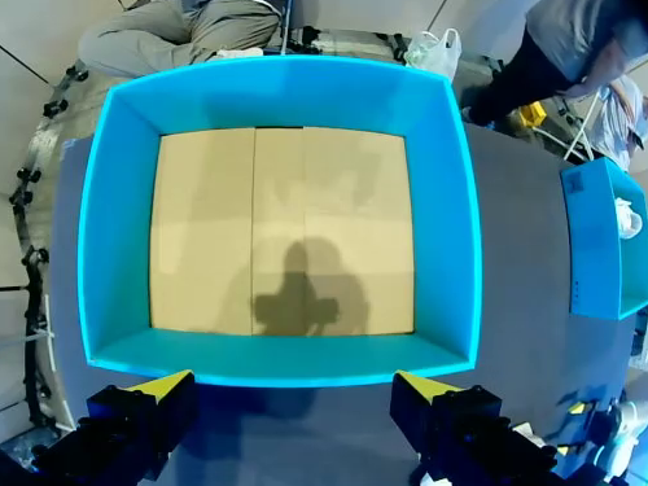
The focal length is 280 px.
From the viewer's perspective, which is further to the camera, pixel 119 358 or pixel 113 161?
pixel 113 161

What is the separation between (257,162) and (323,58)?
0.166 m

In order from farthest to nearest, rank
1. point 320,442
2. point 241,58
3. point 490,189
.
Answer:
point 490,189 → point 320,442 → point 241,58

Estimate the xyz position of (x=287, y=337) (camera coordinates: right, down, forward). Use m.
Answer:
(-0.044, 0.115, 0.319)

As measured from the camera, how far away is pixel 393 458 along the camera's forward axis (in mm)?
326

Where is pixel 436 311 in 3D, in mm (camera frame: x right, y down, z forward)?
(131, 76, 292)

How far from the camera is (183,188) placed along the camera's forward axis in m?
0.330

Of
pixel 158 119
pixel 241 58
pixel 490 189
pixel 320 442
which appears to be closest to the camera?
pixel 241 58

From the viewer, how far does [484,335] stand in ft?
1.189

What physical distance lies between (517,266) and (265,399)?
451 mm

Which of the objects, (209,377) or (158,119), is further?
(158,119)

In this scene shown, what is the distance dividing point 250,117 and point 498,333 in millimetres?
491

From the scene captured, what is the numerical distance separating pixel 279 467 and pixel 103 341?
12.20 inches

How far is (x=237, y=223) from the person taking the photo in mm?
334

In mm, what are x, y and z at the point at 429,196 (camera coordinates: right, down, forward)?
(128, -58, 313)

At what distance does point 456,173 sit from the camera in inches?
9.68

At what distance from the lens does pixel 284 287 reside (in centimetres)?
33.2

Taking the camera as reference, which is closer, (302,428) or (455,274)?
(455,274)

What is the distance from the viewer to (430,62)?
1.214 metres

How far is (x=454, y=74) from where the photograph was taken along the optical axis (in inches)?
48.72

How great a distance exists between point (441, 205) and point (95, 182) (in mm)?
366

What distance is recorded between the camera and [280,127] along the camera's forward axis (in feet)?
1.160

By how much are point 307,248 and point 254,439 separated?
284mm
